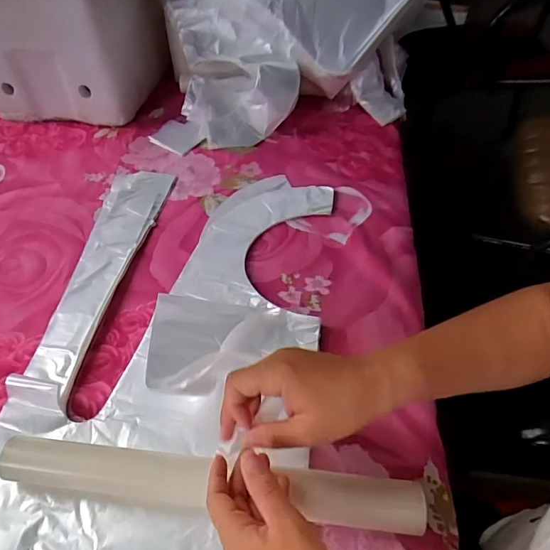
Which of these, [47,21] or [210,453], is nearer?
[210,453]

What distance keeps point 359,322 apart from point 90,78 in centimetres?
60.8

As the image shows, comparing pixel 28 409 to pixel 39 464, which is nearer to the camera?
pixel 39 464

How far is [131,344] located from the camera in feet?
1.62

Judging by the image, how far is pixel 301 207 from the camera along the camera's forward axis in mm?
640

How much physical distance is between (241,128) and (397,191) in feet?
0.91

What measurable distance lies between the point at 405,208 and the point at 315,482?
42.1 cm

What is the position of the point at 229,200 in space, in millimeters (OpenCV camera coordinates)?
(-69, -112, 662)

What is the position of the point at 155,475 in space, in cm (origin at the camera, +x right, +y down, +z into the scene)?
(-10.3, 17.3, 37.1)

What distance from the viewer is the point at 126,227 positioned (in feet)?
2.01

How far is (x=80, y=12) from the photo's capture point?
646 millimetres

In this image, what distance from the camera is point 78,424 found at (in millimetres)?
420

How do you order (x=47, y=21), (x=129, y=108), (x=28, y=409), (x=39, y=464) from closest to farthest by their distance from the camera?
1. (x=39, y=464)
2. (x=28, y=409)
3. (x=47, y=21)
4. (x=129, y=108)

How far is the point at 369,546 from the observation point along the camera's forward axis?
0.37 m

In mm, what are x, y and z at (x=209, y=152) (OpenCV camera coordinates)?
(-113, -207, 745)

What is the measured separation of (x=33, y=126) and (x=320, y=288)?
0.65 meters

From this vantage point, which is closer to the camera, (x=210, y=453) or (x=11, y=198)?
(x=210, y=453)

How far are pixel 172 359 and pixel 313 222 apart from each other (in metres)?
0.30

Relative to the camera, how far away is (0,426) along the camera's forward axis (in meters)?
0.41

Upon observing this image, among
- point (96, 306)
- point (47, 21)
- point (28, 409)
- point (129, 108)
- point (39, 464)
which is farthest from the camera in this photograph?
point (129, 108)

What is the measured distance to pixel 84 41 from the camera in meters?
0.68

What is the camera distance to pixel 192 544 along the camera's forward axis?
35.9 cm

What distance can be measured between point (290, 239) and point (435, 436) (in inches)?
11.91
